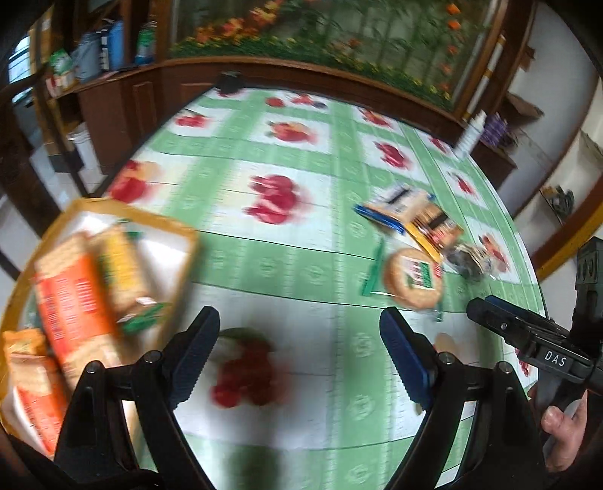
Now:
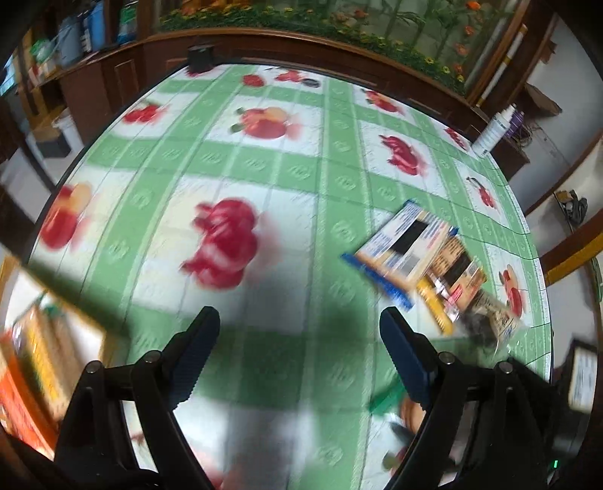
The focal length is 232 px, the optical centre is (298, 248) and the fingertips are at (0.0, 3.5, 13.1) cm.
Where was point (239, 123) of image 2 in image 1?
[271, 131]
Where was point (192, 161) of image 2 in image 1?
[241, 153]
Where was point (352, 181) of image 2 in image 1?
[356, 169]
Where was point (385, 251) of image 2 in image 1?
[384, 203]
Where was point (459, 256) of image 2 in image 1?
[439, 215]
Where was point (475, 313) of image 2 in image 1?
[458, 251]
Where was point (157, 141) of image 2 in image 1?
[208, 139]
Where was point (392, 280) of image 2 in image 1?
[390, 216]
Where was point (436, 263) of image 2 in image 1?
[421, 216]
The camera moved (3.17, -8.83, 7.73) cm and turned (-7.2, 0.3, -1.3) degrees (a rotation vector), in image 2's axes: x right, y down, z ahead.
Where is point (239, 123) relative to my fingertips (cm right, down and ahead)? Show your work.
In image 1: (271, 131)
Lens distortion: too large to triangulate
Depth ≈ 26.0 cm
Right of the camera ≈ -7.6 cm
Down from the camera ≈ -16.2 cm
Offset = (right, down, depth) - fingertips = (-7.6, -16.2, 26.0) - (0.0, 3.5, 13.1) = (-7.6, -19.7, 12.9) cm
Is that point where the fingertips would close? no
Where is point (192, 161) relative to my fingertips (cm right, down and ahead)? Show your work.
In image 1: (241, 153)
Lens distortion: too large to triangulate
Depth ≈ 21.7 cm
Right of the camera ≈ -11.3 cm
Down from the camera ≈ -9.3 cm
Offset = (right, down, depth) - fingertips = (-11.3, -9.3, 21.7) - (0.0, 3.5, 13.1) = (-11.3, -12.8, 8.6) cm
Is that point where the fingertips would close? no
